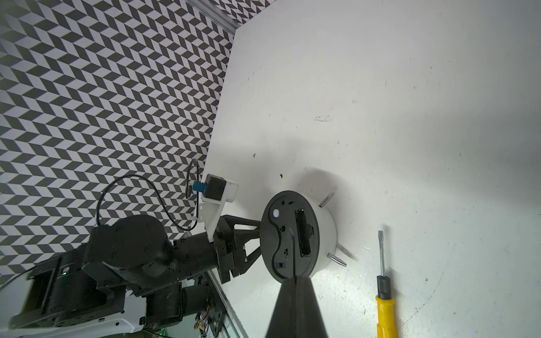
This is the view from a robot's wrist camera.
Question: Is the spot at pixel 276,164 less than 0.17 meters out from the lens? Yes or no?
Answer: No

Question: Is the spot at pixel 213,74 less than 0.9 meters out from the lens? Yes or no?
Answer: Yes

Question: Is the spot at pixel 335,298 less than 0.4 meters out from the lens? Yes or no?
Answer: Yes

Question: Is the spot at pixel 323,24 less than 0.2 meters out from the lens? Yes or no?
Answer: No

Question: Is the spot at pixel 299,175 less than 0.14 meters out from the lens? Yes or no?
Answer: No

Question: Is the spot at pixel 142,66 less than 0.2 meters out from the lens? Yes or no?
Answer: No

